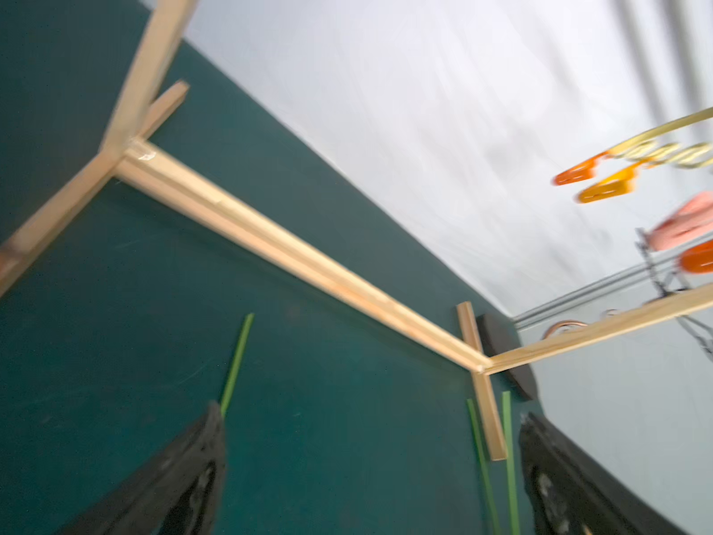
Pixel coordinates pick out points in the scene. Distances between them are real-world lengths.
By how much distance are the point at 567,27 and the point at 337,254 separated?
435 millimetres

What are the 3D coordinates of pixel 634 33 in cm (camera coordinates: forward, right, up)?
(38.0, 38.6, 30.4)

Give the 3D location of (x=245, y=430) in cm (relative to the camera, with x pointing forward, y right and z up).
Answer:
(25.3, -8.9, -12.4)

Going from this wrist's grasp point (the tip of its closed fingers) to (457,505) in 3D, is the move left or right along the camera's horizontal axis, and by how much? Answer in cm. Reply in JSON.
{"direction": "right", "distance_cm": 12.2}

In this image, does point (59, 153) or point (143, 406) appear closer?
point (143, 406)

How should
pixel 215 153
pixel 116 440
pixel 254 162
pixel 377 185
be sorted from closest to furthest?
pixel 116 440, pixel 215 153, pixel 254 162, pixel 377 185

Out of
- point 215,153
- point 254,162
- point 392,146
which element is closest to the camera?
point 215,153

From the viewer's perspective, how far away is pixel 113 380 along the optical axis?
21.2cm

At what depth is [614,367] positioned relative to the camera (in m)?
0.67

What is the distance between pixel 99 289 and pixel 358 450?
0.26m

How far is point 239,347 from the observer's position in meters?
0.28

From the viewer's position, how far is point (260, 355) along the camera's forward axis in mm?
288

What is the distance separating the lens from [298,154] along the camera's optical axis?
48.0 centimetres

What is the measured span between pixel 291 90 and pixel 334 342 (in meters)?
0.37

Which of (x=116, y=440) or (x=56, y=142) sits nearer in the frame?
(x=116, y=440)

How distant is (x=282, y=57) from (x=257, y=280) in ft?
1.05

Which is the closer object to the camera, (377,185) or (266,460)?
(266,460)

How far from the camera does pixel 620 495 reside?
0.196 feet

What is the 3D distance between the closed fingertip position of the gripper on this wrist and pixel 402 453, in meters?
0.30

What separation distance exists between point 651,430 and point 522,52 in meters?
0.73

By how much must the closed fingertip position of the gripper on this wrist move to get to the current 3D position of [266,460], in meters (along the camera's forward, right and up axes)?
(0.157, -0.079, -0.099)

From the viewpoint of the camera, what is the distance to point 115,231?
0.25 m

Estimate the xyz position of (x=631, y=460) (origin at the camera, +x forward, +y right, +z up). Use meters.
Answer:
(0.589, 0.567, -0.371)

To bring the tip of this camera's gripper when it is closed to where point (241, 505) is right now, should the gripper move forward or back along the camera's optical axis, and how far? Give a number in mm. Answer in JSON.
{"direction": "forward", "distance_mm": 133}

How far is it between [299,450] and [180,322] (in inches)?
5.75

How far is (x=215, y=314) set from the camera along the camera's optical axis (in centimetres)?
27.8

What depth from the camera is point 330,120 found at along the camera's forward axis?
504mm
